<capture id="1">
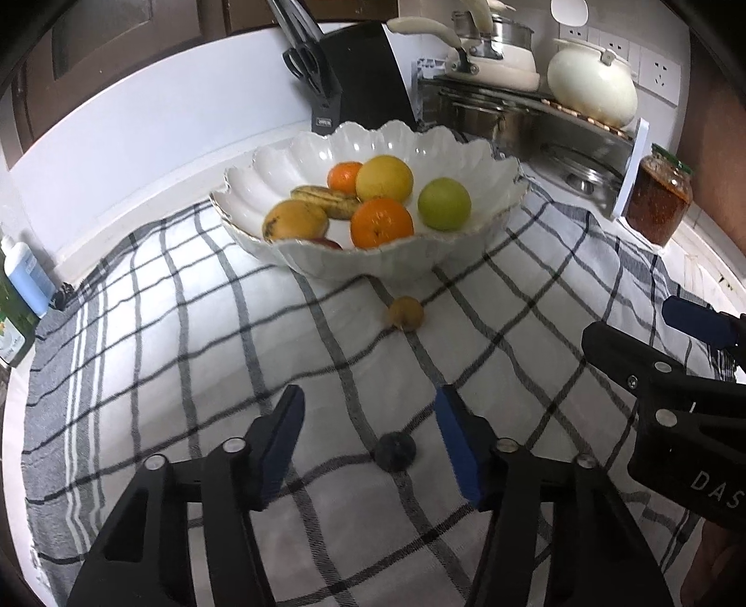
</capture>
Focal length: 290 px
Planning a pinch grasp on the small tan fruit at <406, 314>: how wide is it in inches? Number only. 1.0
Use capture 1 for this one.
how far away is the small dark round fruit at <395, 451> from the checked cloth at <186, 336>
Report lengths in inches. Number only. 7.1
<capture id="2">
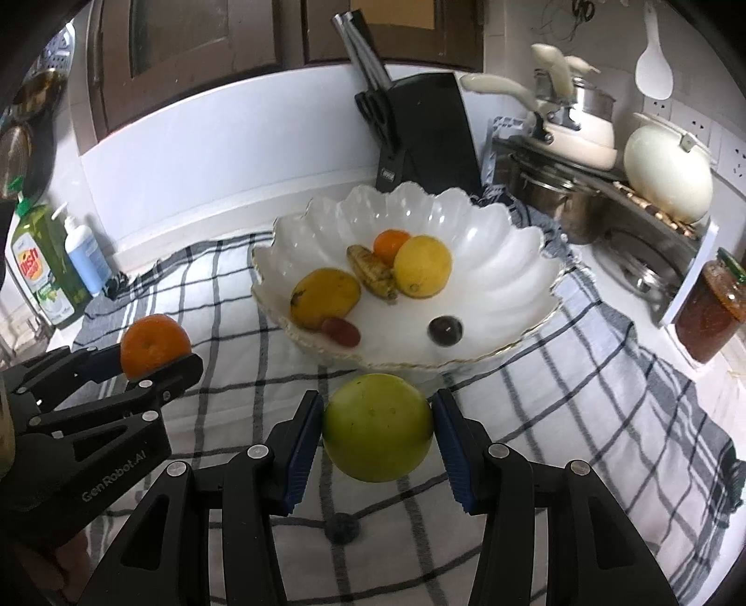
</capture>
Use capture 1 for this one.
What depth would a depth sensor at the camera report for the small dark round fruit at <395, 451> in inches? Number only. 5.1
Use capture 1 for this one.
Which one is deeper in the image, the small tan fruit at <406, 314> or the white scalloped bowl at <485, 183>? white scalloped bowl
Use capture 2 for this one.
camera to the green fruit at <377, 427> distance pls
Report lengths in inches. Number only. 3.8
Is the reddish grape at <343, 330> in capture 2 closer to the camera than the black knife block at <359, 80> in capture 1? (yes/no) yes
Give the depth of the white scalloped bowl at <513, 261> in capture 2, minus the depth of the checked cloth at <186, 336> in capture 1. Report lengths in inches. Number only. 3.3
